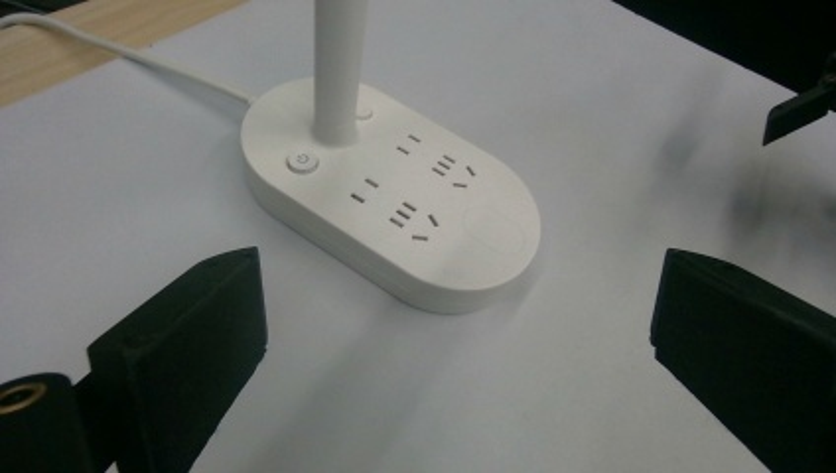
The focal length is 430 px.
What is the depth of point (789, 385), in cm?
6.4
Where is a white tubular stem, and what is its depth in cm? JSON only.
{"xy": [344, 26], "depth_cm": 17.9}
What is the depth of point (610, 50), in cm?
40.9
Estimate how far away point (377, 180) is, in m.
0.229
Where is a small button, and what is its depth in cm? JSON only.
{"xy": [302, 162], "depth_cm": 22.4}
